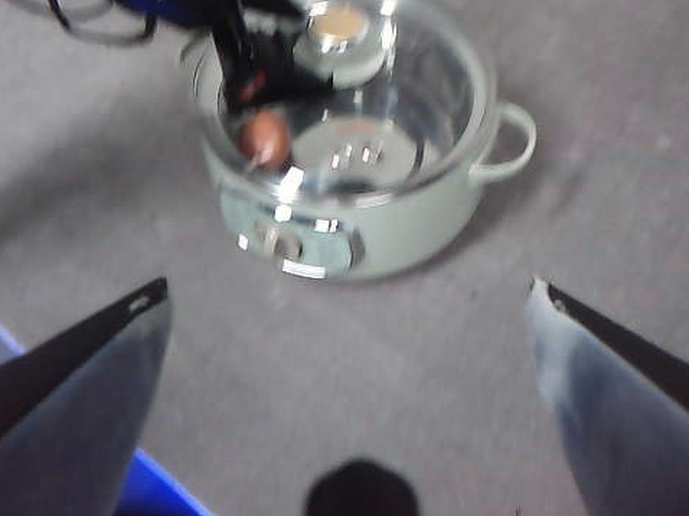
Input: For the pot located at (412,216), what's the left/right correction for the gripper?
1) right by 4.5 centimeters 2) left by 4.5 centimeters
Output: 1) right by 4.5 centimeters
Input: Give the along-axis distance from the fingertip plane to the pot located at (412,216).
1) 20.4 centimeters 2) 31.2 centimeters
Output: 2) 31.2 centimeters
